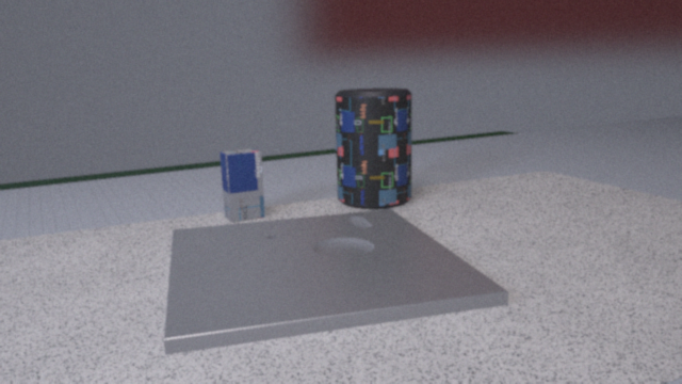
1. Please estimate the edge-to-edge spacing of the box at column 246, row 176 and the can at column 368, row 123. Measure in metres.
0.08 m
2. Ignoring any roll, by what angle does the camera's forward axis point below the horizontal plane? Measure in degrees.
13 deg
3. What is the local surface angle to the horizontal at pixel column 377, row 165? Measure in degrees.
90 deg
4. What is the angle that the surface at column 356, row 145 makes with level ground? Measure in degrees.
90 deg
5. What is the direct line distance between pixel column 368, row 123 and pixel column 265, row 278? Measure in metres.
0.22 m
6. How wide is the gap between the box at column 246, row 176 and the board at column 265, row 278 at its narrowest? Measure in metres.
0.03 m
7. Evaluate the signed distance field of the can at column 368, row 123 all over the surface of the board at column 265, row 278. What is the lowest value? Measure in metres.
0.03 m
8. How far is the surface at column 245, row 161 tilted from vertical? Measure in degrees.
0 deg
